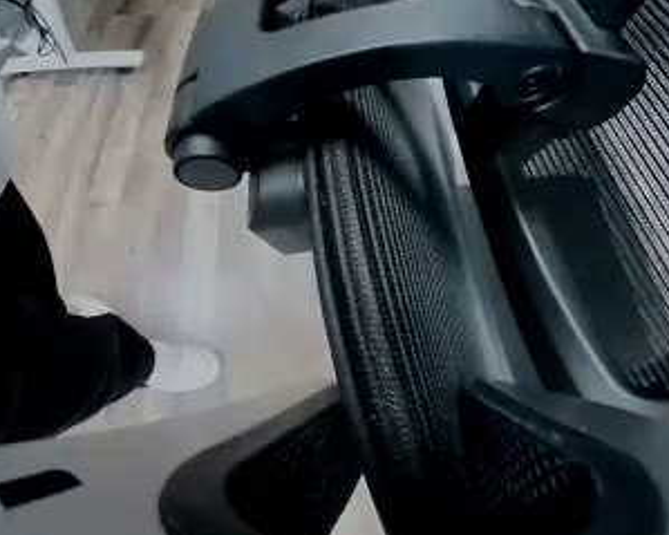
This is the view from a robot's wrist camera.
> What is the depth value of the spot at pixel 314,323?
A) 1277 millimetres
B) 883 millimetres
B
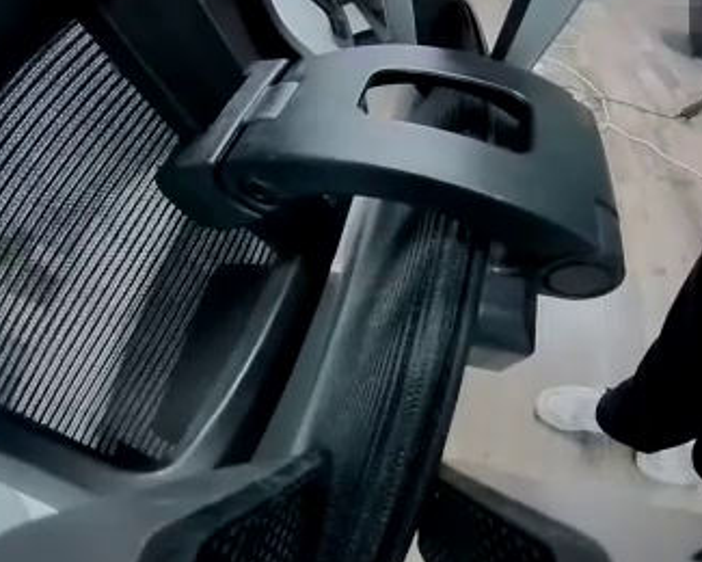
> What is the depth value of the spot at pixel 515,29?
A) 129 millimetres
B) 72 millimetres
A
